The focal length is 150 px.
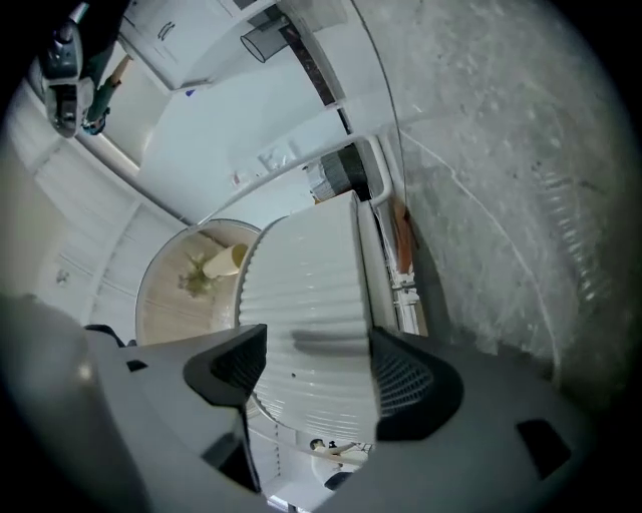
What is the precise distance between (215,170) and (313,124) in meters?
1.30

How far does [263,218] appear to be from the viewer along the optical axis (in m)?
2.17

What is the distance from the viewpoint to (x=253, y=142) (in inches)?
47.91

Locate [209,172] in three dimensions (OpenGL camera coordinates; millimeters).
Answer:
(-1333, 983, -1439)

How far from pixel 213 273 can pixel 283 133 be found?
1.12 meters

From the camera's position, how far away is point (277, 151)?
105.4 centimetres

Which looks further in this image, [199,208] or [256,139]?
[199,208]

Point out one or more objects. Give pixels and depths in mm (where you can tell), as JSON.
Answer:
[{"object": "drawer", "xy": [312, 301]}, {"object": "pale vessel", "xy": [226, 259], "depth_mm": 448}]

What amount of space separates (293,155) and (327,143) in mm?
287

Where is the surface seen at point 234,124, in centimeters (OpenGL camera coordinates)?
(-80.7, 121.9, -103.8)

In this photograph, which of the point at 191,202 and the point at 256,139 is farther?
the point at 191,202

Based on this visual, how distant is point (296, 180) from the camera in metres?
1.62

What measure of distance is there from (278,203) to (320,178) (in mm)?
1072

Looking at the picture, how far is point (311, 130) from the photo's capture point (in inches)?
36.18

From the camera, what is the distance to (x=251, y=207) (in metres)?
1.97

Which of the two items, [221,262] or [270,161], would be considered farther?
[270,161]

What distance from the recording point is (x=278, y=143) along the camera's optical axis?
3.276ft

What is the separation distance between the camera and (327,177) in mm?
1013
